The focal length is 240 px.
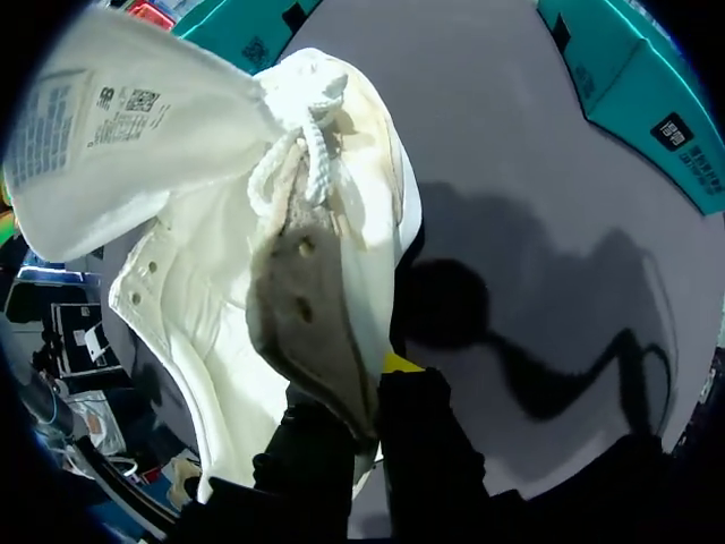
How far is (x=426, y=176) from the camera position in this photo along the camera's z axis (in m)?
0.181

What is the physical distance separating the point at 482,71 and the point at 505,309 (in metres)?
0.234

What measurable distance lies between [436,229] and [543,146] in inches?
5.23

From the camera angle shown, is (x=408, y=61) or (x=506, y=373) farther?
(x=408, y=61)

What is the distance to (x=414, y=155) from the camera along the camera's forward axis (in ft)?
0.604

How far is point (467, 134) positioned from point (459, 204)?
2.63 inches

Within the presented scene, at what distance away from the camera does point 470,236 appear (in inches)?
6.68

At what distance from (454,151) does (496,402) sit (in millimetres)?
214

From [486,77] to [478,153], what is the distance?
0.334 feet

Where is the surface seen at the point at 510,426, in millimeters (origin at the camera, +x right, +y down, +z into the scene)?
(127, 148, 146)

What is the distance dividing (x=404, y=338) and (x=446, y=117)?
0.192m

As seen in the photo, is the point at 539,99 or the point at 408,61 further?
the point at 408,61

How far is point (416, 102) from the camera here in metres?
0.186

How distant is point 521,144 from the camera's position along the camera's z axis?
0.160 meters

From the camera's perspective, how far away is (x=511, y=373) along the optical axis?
15.3 cm

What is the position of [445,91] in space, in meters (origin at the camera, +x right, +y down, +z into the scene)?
(0.075, -0.162, 0.180)

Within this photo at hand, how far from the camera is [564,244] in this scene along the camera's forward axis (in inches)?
5.82

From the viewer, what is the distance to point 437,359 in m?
0.169

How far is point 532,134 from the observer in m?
0.157

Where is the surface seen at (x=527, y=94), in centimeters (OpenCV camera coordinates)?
(16.1, -16.7, 15.8)
